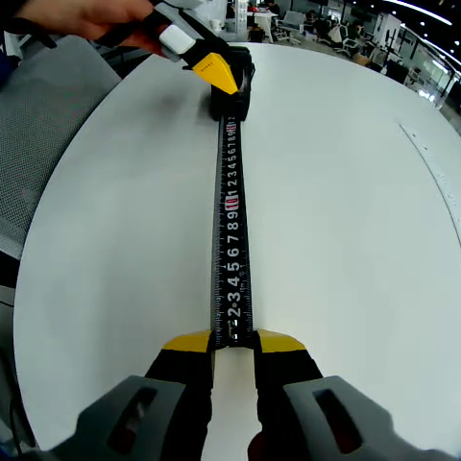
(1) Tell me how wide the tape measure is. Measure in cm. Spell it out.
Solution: two centimetres
